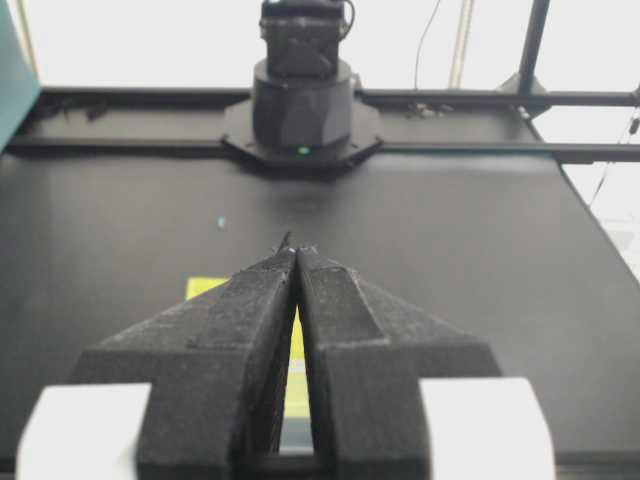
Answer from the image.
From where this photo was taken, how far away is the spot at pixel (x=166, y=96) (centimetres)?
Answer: about 79.0 cm
